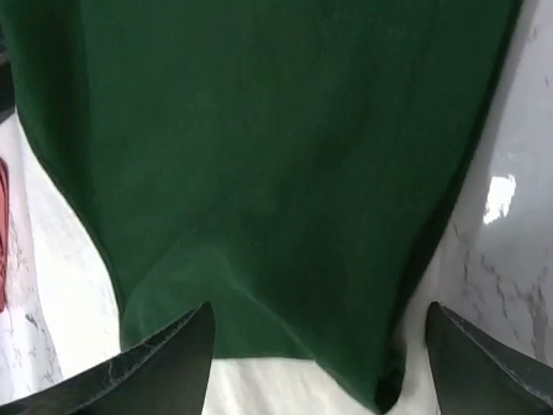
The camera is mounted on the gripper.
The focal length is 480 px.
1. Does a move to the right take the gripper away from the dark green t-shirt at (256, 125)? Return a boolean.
true
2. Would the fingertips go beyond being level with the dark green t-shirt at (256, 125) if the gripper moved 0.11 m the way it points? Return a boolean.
true
